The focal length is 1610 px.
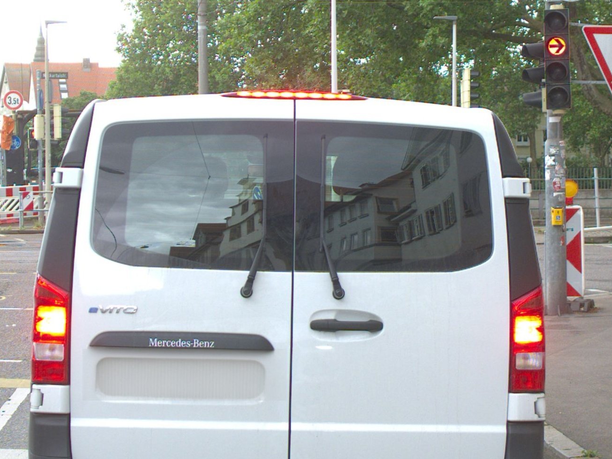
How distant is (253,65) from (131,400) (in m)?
43.5

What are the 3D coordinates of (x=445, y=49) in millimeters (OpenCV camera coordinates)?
(4283, -5502, 49677)

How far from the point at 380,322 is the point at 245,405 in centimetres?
51

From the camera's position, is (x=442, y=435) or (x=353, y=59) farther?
(x=353, y=59)

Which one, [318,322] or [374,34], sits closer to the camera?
[318,322]

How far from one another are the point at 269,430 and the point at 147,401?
0.40m

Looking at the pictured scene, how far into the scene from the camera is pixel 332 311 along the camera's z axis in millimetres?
5165

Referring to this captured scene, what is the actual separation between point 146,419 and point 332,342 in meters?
0.65

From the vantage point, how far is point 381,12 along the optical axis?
1645 inches

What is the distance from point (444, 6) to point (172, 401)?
123 feet

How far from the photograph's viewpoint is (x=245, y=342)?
513 cm

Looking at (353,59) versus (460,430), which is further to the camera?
(353,59)

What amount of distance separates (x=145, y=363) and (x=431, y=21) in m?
38.6

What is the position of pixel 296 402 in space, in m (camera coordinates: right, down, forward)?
(-0.03, 0.55, 5.16)

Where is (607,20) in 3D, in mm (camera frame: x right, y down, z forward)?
(9165, -6314, 49377)

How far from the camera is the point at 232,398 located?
5.12m

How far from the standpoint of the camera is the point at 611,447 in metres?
9.57

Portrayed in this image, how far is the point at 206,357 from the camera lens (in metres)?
5.14

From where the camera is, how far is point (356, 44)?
4987 centimetres

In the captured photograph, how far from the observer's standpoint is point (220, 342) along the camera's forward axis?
513cm

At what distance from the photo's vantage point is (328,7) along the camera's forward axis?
43.8 m

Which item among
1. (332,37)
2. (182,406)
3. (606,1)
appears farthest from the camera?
(606,1)

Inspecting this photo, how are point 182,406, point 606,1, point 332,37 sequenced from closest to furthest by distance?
point 182,406 → point 332,37 → point 606,1
